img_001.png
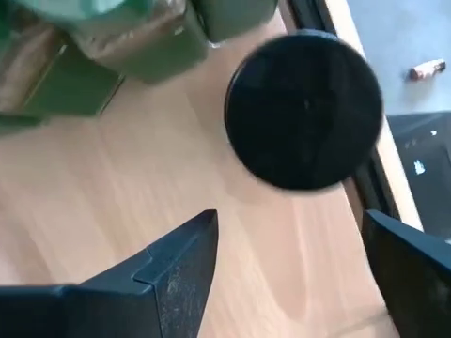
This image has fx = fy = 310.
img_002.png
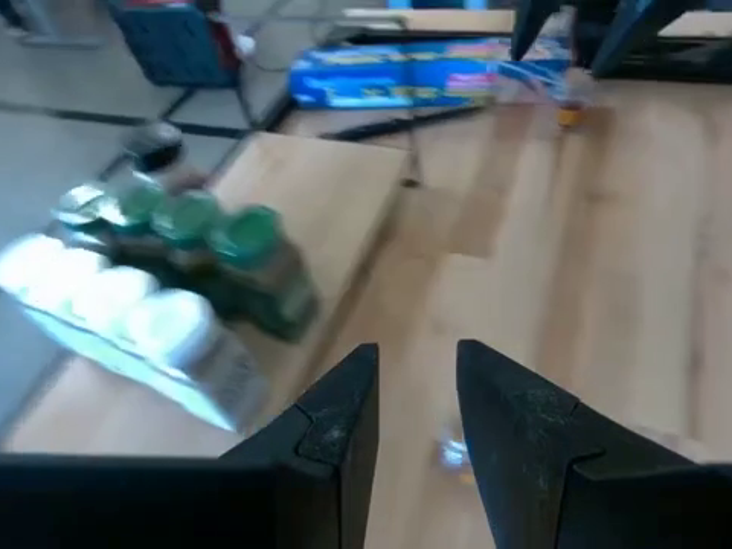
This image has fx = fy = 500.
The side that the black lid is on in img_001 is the right.
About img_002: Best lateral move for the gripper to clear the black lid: right.
